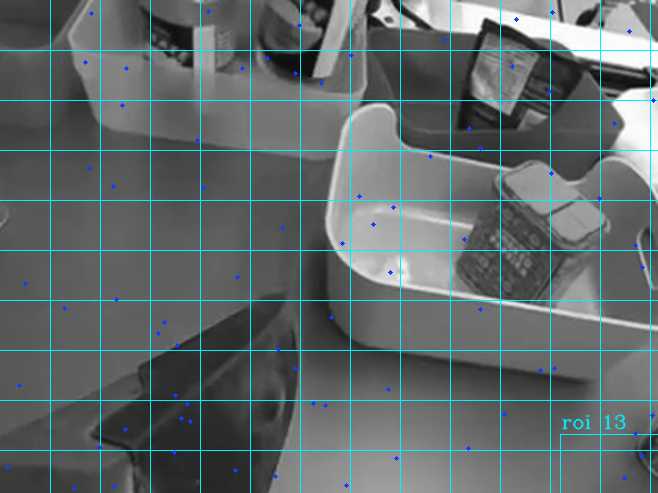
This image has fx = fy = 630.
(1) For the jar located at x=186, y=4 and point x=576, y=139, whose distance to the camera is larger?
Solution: Point x=576, y=139 is further away.
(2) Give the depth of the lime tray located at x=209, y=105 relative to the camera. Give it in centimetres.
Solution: That's 42.9 centimeters.
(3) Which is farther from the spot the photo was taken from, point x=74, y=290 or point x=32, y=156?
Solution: I'd go with point x=32, y=156.
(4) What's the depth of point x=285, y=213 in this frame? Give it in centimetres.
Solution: Estimated at 42.9 centimeters.
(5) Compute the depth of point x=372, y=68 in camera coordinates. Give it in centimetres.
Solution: Around 44.8 centimeters.
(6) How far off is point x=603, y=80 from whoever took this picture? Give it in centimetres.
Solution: That's 60.0 centimeters.
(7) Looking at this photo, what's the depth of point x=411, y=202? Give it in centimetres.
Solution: Estimated at 43.6 centimeters.
